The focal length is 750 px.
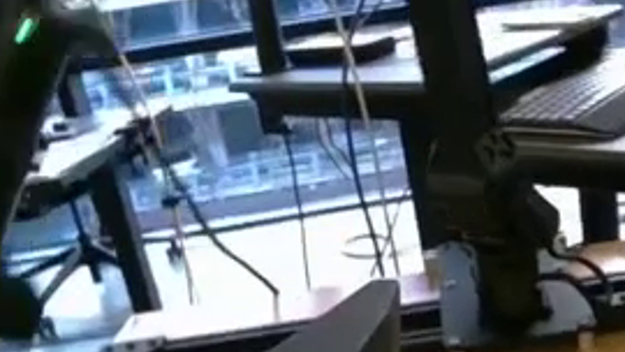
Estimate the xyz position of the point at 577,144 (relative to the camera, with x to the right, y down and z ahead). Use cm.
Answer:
(31.9, -3.8, 86.3)

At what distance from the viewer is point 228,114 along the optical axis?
10.762ft

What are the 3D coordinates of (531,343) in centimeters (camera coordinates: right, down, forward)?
(18.0, 13.8, 59.4)

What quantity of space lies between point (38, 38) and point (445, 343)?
401mm

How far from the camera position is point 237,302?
781 millimetres

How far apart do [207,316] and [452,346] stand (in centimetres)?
26.9

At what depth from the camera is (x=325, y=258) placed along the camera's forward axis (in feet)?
9.293

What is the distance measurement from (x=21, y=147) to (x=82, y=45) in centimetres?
5.6

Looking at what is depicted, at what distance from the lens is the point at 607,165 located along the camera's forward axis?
822 mm

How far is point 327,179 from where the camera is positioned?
328.9 cm

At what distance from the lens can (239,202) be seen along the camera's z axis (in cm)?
337.6

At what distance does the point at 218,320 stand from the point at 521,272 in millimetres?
304

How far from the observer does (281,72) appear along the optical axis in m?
1.306

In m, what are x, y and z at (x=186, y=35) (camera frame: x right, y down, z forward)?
(-0.493, -0.571, 3.211)

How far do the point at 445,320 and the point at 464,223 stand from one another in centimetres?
9.7

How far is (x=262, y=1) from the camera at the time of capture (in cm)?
129.5

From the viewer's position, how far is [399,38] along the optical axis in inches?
49.50
